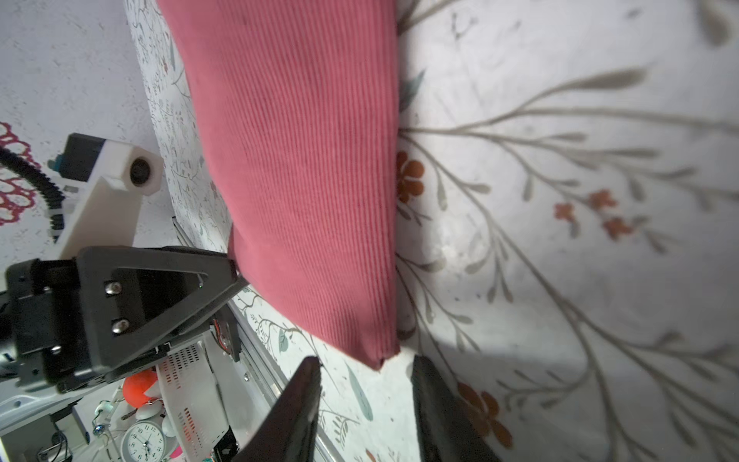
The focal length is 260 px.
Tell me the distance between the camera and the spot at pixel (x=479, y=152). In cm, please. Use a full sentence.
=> From the viewpoint of this photo, the spot at pixel (x=479, y=152) is 6.4 centimetres away.
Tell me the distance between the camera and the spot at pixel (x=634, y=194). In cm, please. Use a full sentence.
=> From the viewpoint of this photo, the spot at pixel (x=634, y=194) is 4.6 centimetres away.
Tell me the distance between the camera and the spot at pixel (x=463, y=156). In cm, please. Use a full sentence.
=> From the viewpoint of this photo, the spot at pixel (x=463, y=156) is 6.7 centimetres away.
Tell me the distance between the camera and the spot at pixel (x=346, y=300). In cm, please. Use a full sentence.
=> From the viewpoint of this photo, the spot at pixel (x=346, y=300) is 10.2 centimetres away.
